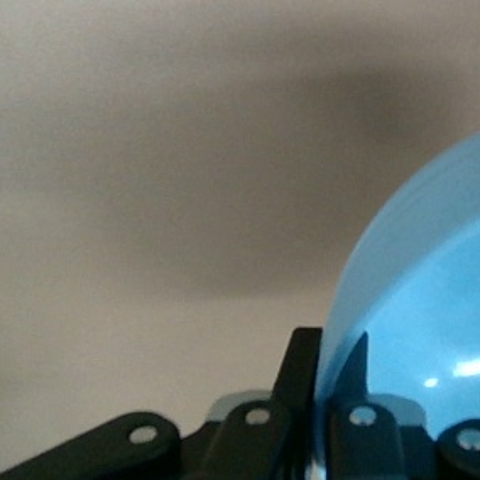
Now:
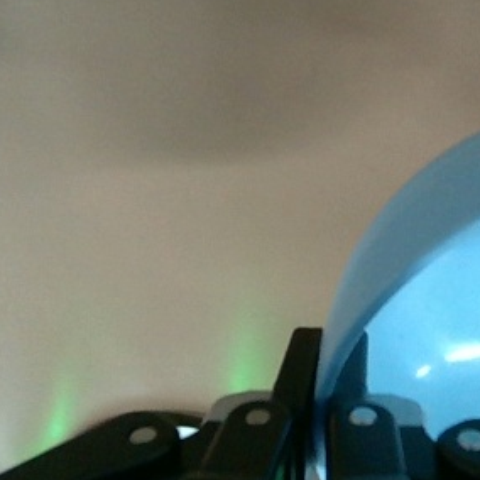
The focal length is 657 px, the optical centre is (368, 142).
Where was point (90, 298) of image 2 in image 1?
out of view
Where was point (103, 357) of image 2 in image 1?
out of view
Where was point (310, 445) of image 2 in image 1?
on the gripper
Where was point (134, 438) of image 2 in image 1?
on the gripper
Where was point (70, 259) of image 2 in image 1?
hidden
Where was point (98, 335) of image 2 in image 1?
out of view
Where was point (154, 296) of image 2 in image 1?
out of view
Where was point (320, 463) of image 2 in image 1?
moved
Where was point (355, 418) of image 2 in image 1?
on the gripper
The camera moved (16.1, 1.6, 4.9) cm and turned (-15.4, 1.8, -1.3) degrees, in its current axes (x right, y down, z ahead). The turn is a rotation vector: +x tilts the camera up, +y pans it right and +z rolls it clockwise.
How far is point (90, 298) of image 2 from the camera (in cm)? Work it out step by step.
Same point in image 1: out of view, so can't triangulate
Depth by eye ≈ 39.2 cm
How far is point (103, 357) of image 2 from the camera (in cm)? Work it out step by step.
Same point in image 1: out of view, so can't triangulate
Depth by eye ≈ 44.8 cm
